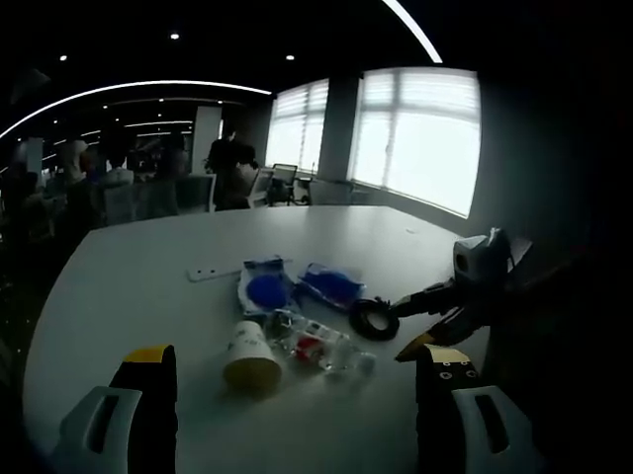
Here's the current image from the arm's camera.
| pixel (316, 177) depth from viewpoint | 121.2 inches |
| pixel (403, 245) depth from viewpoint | 30.9 inches |
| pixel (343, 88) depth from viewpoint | 90.4 inches |
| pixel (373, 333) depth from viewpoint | 13.8 inches |
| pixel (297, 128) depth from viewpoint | 128.9 inches |
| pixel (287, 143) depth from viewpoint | 139.6 inches |
